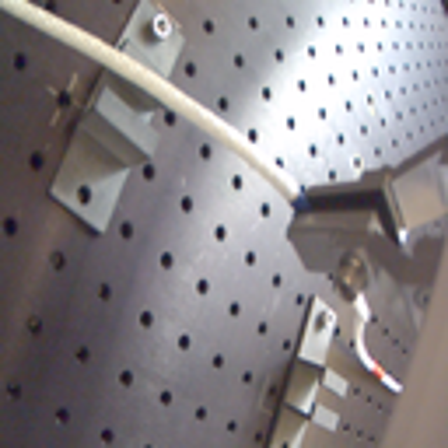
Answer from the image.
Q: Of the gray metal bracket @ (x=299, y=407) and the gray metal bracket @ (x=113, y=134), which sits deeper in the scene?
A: gray metal bracket @ (x=299, y=407)
